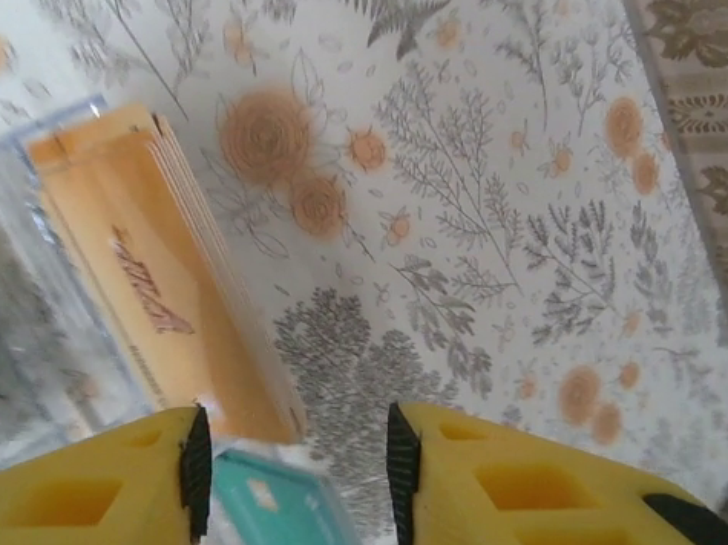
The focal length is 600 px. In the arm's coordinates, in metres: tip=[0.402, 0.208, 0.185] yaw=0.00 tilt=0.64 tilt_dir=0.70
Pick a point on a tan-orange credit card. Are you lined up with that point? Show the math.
Tan-orange credit card: pixel (160, 274)
Spot straight below the gripper: (160, 333)
Gap right in the image ≈ -0.002 m
Gap up in the image ≈ 0.016 m
Image right, in the arm's axes = (cos(yaw), sin(yaw)) = (cos(0.00), sin(0.00)) = (1.000, 0.000)
Image up, in the arm's axes = (-sin(yaw), cos(yaw)) = (0.000, 1.000)
Move = gap right · image right + gap up · image up = -0.002 · (1.000, 0.000) + 0.016 · (0.000, 1.000) = (-0.002, 0.016) m
New position = tip + move = (0.402, 0.208) + (-0.002, 0.016) = (0.400, 0.224) m
Length of the move = √((-0.002)² + 0.016²) = 0.016 m
Lined up (within 0.02 m)? 0.016 < 0.02, so yes
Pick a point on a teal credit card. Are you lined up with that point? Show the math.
Teal credit card: pixel (290, 512)
Spot straight below the gripper: (160, 333)
Gap right in the image ≈ 0.034 m
Gap up in the image ≈ -0.055 m
Image right, in the arm's axes = (cos(yaw), sin(yaw)) = (cos(0.00), sin(0.00)) = (1.000, 0.000)
Image up, in the arm's axes = (-sin(yaw), cos(yaw)) = (0.000, 1.000)
Move = gap right · image right + gap up · image up = 0.034 · (1.000, 0.000) + (-0.055) · (0.000, 1.000) = (0.034, -0.055) m
New position = tip + move = (0.402, 0.208) + (0.034, -0.055) = (0.436, 0.153) m
Length of the move = √(0.034² + (-0.055)²) = 0.065 m
Lined up (within 0.02 m)? 0.065 ≥ 0.02, so no
